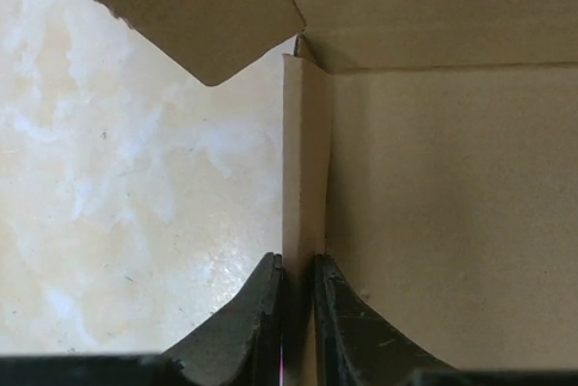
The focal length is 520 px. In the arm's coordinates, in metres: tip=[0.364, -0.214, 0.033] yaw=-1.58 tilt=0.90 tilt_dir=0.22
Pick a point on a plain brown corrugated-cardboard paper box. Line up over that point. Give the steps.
Plain brown corrugated-cardboard paper box: pixel (541, 117)
Where the gripper would land: (311, 263)
Gap right in the image ≈ 0.067 m
Gap up in the image ≈ 0.043 m
Image right, in the arm's axes = (cos(yaw), sin(yaw)) = (cos(-1.58), sin(-1.58)) = (-0.009, -1.000)
Image up, in the arm's axes = (-sin(yaw), cos(yaw)) = (1.000, -0.009)
Move = gap right × image right + gap up × image up = 0.067 × (-0.009, -1.000) + 0.043 × (1.000, -0.009) = (0.042, -0.067) m
Target = tip + move = (0.364, -0.214) + (0.042, -0.067) = (0.406, -0.281) m
Length of the move = √(0.042² + (-0.067)²) = 0.079 m
Lined up before the move (within 0.02 m)? 0.079 ≥ 0.02, so no
